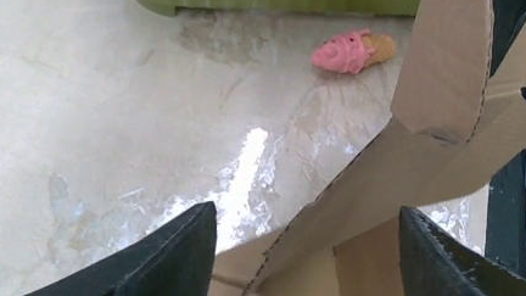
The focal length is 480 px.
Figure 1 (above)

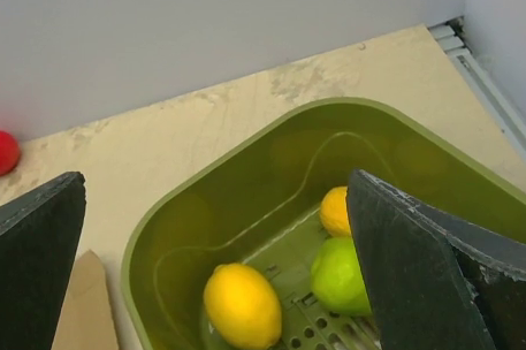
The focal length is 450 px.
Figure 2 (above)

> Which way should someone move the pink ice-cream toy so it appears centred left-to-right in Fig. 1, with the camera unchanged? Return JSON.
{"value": "left"}
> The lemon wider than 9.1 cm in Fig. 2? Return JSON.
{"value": false}
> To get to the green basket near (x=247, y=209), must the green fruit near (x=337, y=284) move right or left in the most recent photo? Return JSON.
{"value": "left"}
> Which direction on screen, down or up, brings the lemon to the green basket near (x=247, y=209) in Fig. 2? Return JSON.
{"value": "up"}
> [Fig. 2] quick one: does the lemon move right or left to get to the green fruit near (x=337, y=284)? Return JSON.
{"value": "right"}
